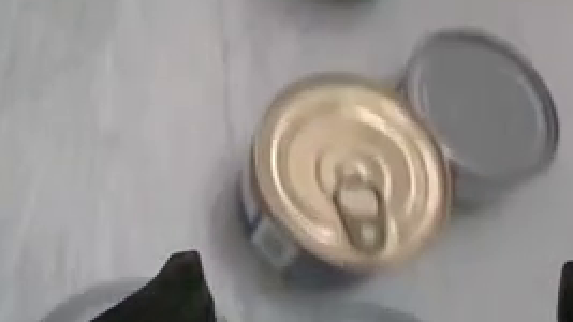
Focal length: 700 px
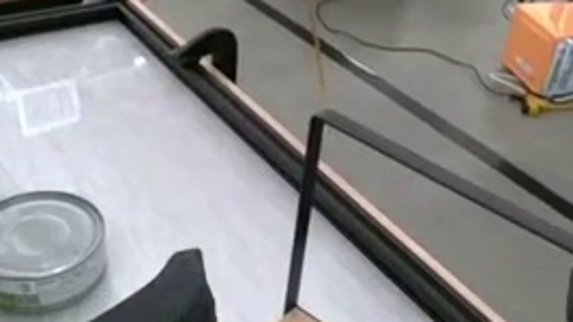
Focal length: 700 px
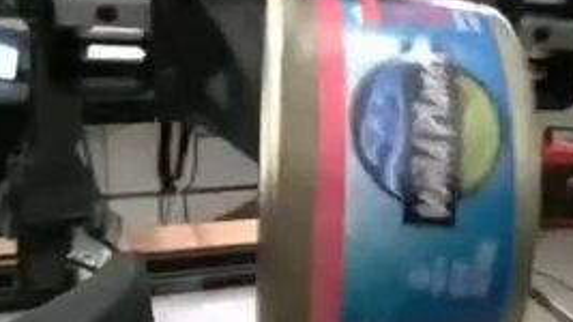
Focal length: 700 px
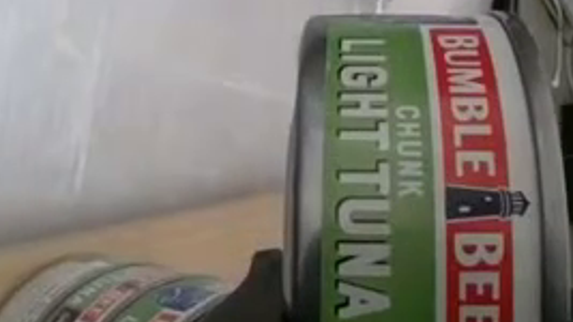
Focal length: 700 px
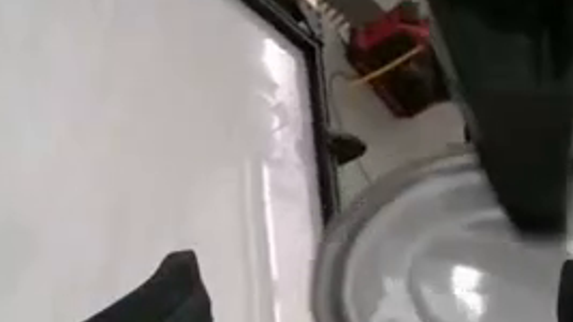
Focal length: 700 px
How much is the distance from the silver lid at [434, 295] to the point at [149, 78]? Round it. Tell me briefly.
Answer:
roughly 0.52 metres
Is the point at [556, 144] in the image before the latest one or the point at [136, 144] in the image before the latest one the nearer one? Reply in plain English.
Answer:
The point at [556, 144] in the image before the latest one, by the look of it.
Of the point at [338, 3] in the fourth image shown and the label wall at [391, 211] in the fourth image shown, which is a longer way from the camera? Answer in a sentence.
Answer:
The point at [338, 3] in the fourth image shown, it's more distant.
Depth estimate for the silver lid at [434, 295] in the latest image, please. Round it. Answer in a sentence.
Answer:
I'd say 0.15 metres.
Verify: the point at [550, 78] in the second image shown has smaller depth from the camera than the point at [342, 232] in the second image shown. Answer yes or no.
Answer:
No.
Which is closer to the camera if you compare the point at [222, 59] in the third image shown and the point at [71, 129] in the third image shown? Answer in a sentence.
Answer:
The closer one is the point at [222, 59] in the third image shown.
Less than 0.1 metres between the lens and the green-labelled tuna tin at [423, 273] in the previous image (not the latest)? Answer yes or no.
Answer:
Yes.
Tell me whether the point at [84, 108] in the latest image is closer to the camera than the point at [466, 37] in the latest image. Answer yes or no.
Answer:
No.
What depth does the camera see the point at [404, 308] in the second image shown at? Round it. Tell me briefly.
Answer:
Maybe 0.47 metres.
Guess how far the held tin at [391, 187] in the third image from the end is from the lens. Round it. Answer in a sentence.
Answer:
It's roughly 0.11 metres from the lens.
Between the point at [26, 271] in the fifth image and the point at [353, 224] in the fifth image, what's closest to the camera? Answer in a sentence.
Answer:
That's the point at [353, 224] in the fifth image.
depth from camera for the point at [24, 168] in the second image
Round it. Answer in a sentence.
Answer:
I'd say 0.57 metres.
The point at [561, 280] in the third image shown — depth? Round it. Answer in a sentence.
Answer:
It's 2.63 metres away.
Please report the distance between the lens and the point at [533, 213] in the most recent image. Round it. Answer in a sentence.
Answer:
I'd say 0.17 metres.
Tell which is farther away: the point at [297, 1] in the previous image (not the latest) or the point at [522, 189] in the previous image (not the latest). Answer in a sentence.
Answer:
My answer is the point at [297, 1] in the previous image (not the latest).
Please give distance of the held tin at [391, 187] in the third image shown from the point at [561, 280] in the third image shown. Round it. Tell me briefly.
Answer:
~2.77 metres
